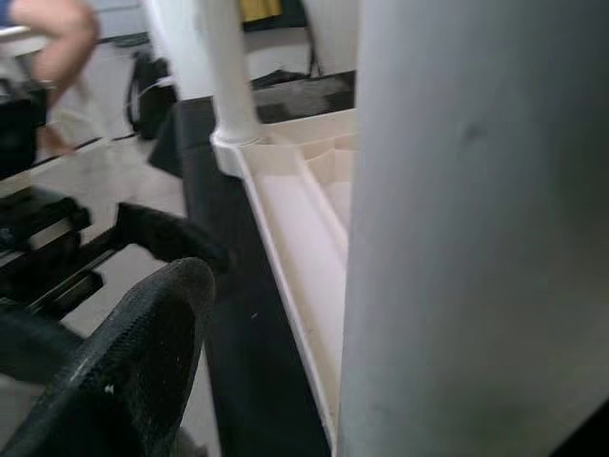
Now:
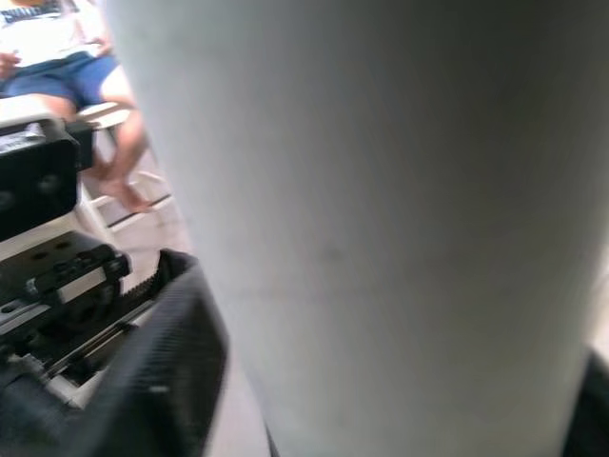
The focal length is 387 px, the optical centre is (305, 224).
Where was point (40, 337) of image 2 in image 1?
[10, 282]
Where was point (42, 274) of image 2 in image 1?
[14, 224]
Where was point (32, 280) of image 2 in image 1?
[6, 229]
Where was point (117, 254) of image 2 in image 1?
[80, 207]
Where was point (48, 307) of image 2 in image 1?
[21, 253]
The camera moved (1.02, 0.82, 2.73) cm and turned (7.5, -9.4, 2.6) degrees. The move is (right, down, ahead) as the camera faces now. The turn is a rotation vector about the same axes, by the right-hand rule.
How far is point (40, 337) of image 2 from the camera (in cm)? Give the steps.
In image 1: (10, 282)
Lens distortion: small
Corrected for the turn = (10, 282) rotated by (-7.5, 9.4, -2.6) degrees = (97, 338)
Disparity in x = 97 - 40 = 57 px
Pixels from centre = 97 - 305 = -208 px
Depth = (focal length * move right - pixels from centre * move ahead) / disparity = (387 * 1.02 - (-208) * 2.73) / 57 = (394.74 - (-567.84)) / 57 = 962.58 / 57 = 16.9 cm
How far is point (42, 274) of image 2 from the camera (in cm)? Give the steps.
In image 1: (14, 224)
Lens distortion: small
Corrected for the turn = (14, 224) rotated by (-7.5, 9.4, -2.6) degrees = (102, 283)
Disparity in x = 102 - 42 = 60 px
Pixels from centre = 102 - 305 = -203 px
Depth = (focal length * move right - pixels from centre * move ahead) / disparity = (387 * 1.02 - (-203) * 2.73) / 60 = (394.74 - (-554.19)) / 60 = 948.93 / 60 = 15.8 cm
